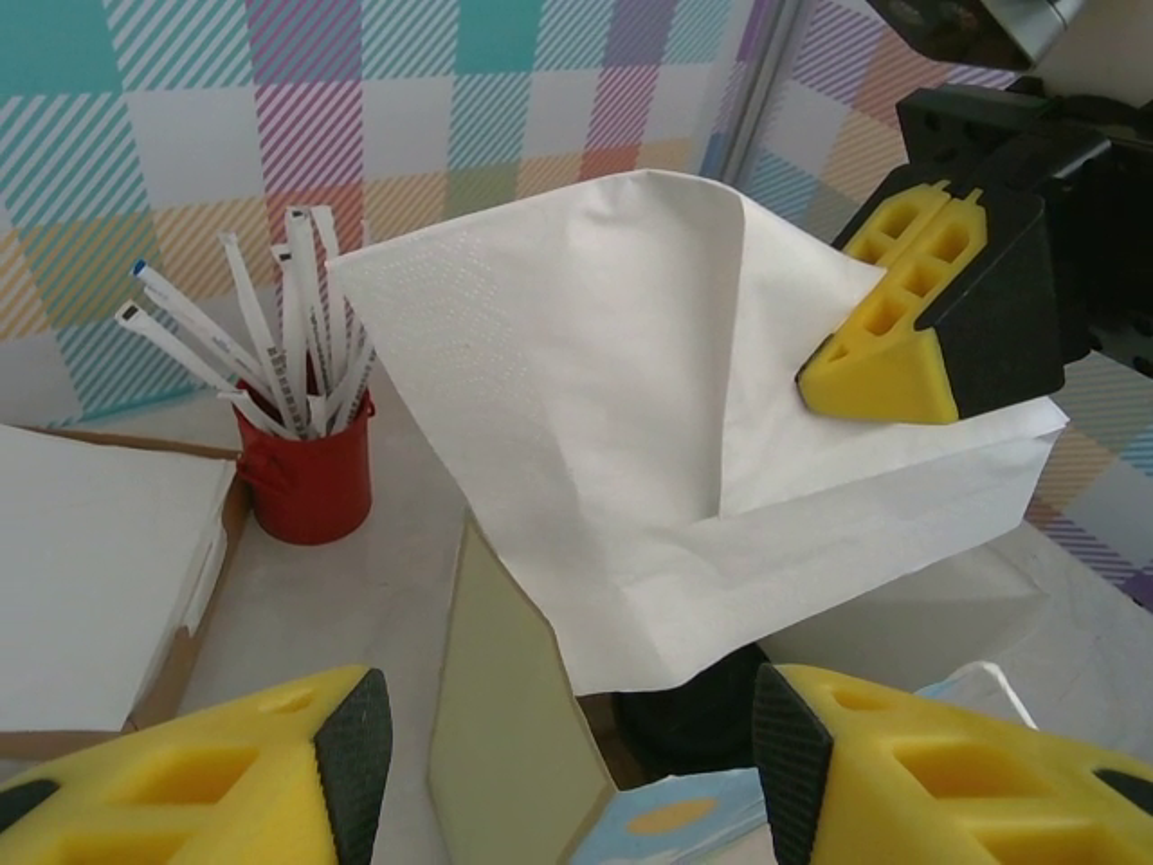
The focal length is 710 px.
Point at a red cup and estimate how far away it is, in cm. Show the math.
Position in the image: (310, 485)
Opposite edges: (249, 483), (368, 465)
Apparent size = sqrt((368 - 249)^2 + (483 - 465)^2) = 120 px
Physical size: about 8.3 cm
Depth = focal length * physical size / apparent size = 710 * 8.3 / 120 = 49.1 cm
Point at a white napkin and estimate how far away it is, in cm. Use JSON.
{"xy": [595, 343], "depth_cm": 17.0}
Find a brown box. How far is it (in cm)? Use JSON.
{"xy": [163, 698], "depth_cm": 41.0}
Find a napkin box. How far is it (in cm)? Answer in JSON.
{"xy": [534, 779], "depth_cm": 24.7}
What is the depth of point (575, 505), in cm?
20.4
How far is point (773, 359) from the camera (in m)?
0.190
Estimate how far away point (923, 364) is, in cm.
17.6
